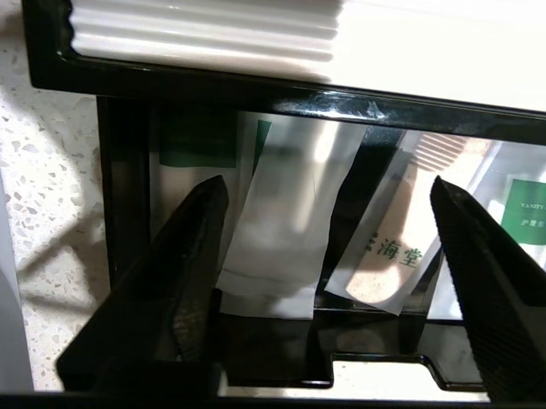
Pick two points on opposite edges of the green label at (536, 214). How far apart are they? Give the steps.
Physical size ~ 2.8 cm
Opposite edges: (530, 244), (544, 182)
Size in the image = sqrt((544 - 530)**2 + (244 - 182)**2) = 64 px
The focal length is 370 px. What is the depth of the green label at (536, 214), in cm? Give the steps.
Depth = focal length * physical size / size in the image = 370 * 2.8 / 64 = 16.2 cm
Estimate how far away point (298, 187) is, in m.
0.15
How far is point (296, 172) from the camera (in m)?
0.14
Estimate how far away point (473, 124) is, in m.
0.10
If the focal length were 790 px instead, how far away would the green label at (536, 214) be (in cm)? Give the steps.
Depth = focal length * physical size / size in the image = 790 * 2.8 / 64 = 34.6 cm
